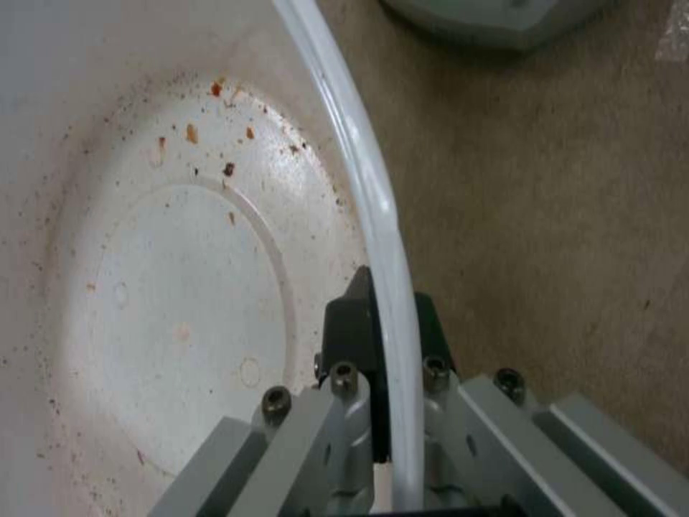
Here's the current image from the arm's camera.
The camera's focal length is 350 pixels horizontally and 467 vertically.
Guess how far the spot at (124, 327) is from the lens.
Approximately 194 millimeters
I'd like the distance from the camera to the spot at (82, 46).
Approximately 165 millimeters
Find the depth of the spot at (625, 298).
Approximately 577 millimeters
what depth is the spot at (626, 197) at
Approximately 580 millimeters
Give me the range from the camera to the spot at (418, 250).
Approximately 707 millimeters
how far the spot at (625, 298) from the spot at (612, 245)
Approximately 68 millimeters
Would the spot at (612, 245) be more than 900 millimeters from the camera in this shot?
Nope
